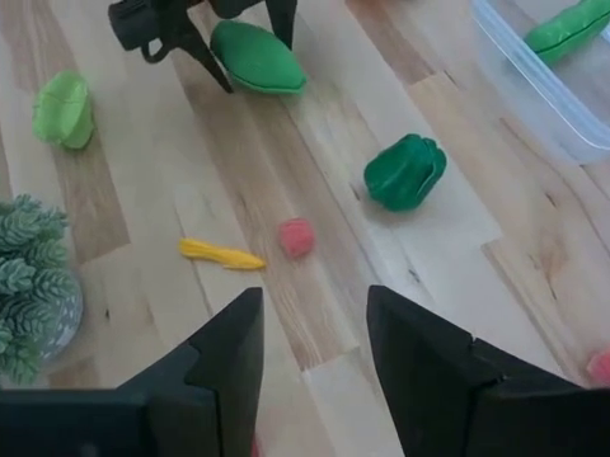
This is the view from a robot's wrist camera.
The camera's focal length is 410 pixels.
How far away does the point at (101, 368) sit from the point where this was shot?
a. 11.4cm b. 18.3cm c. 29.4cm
c
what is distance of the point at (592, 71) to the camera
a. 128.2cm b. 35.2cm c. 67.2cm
b
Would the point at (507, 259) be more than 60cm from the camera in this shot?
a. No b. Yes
a
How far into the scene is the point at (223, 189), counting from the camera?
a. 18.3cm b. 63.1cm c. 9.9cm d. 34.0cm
d
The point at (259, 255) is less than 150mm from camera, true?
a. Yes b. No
b
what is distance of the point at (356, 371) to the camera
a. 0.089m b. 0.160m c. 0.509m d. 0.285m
d
